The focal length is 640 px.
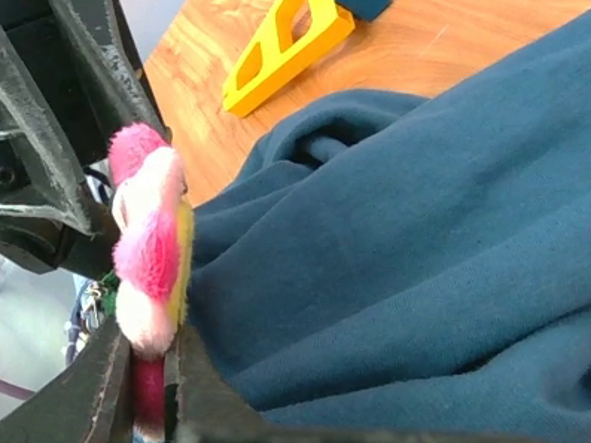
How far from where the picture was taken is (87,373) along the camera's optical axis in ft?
0.325

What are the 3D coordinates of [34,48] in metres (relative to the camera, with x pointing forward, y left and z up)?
(0.174, 0.074, 0.050)

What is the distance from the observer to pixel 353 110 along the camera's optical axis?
24.3 cm

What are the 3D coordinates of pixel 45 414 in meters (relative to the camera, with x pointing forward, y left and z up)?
(0.082, 0.034, -0.026)

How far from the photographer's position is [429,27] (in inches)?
15.57

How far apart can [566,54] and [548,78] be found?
0.010m

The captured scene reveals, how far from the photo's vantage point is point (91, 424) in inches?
3.12

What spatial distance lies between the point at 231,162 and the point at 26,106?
0.347 m

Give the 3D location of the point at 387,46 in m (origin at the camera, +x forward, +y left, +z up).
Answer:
(0.416, -0.054, 0.108)

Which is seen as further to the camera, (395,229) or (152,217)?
(395,229)

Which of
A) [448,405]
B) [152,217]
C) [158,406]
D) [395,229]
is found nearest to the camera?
[158,406]

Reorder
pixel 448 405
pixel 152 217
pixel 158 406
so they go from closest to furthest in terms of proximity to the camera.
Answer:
pixel 158 406, pixel 152 217, pixel 448 405

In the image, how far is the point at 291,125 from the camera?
0.249 meters

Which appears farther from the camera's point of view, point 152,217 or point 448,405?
point 448,405

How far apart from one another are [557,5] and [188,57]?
383 millimetres

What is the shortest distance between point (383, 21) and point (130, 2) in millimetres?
403

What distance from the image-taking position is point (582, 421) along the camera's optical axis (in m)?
0.169

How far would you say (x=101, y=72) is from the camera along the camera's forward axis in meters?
0.159

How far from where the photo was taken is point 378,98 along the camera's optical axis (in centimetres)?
25.2

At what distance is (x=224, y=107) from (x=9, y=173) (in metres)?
0.325

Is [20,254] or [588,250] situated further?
[20,254]

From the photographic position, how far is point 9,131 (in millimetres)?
181
